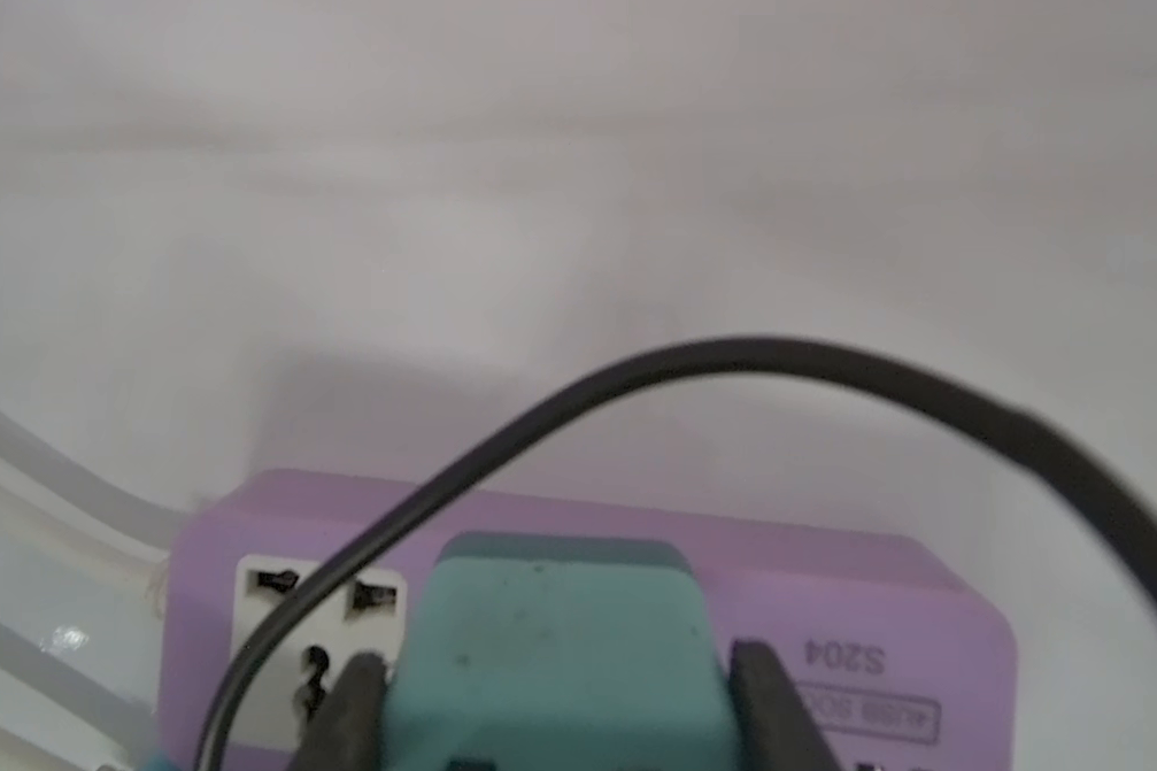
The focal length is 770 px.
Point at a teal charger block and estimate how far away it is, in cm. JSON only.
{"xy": [558, 676], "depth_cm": 9.0}
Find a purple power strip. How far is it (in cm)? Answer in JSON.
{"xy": [895, 647], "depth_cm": 13.5}
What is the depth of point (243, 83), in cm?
17.5
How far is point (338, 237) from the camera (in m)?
0.173
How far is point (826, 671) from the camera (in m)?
0.136
